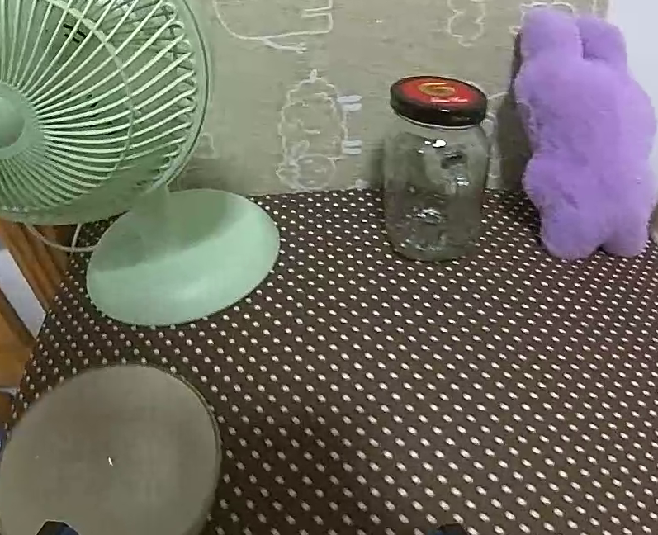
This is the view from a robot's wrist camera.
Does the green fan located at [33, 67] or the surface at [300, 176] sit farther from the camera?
the surface at [300, 176]
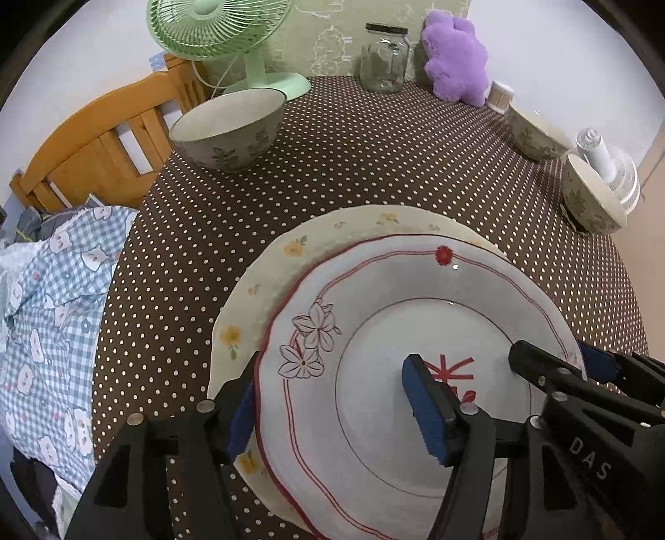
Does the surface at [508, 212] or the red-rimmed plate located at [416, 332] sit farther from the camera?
the surface at [508, 212]
